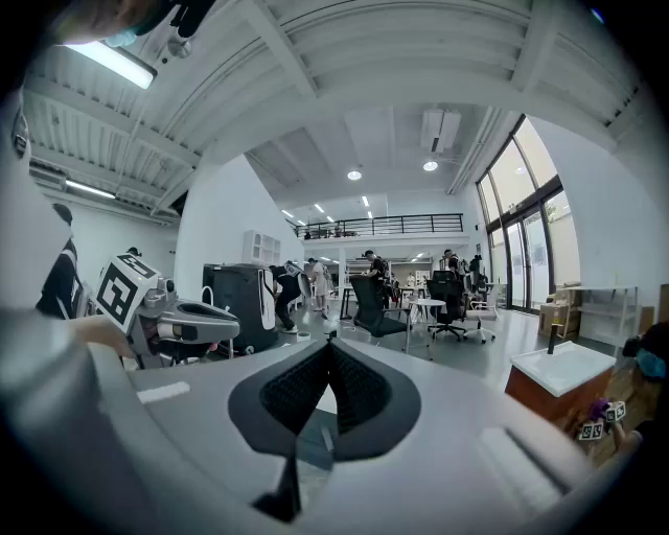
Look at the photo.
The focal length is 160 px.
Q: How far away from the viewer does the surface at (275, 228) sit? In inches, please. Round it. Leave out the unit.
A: 158
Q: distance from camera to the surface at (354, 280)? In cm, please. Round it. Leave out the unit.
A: 169
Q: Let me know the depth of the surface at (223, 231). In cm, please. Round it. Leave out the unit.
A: 243
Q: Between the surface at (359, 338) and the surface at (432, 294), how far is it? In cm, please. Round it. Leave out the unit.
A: 129
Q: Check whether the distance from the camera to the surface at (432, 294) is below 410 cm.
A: yep
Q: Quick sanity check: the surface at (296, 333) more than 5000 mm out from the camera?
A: nope
